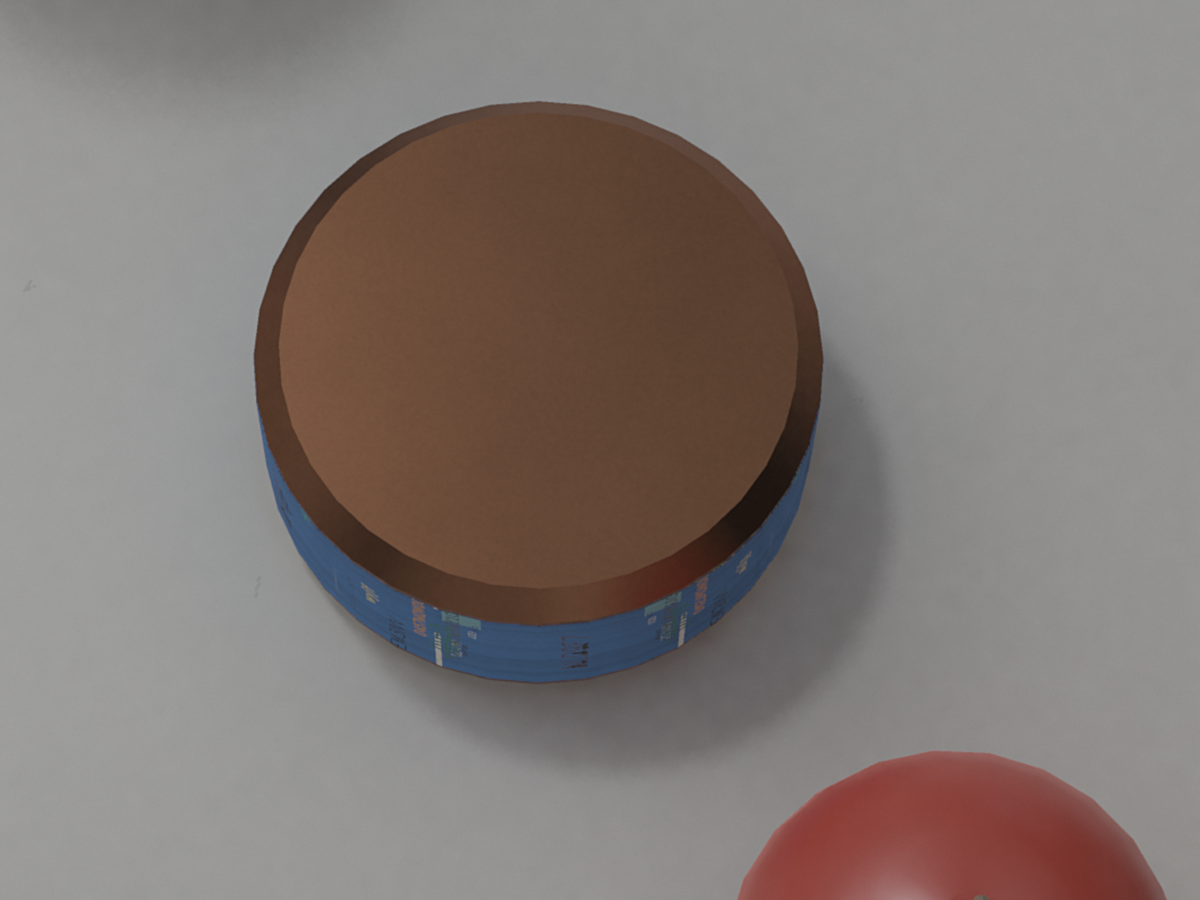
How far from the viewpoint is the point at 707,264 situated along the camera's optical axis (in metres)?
0.59

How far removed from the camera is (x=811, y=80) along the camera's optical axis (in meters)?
0.65

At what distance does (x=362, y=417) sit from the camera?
583 millimetres

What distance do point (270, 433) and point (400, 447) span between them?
2.0 centimetres

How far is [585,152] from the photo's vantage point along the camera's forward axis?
0.60 m

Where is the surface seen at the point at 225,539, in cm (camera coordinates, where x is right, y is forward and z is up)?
(-5.8, 61.3, -1.4)

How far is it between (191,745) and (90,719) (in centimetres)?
1.6

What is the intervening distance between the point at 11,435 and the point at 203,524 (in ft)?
0.11

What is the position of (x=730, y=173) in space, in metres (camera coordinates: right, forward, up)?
(0.020, 0.603, 0.042)

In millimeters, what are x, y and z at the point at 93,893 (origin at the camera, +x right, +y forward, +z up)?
(-75, 591, -66)

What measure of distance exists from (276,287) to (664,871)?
0.344ft

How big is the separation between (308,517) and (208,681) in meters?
0.04

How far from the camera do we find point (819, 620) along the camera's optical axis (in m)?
0.61

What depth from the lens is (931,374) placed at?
0.62 metres

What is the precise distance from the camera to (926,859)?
53.5cm

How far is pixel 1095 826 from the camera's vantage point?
546 mm

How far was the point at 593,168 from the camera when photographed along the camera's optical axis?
599mm

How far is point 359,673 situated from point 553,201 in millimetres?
78
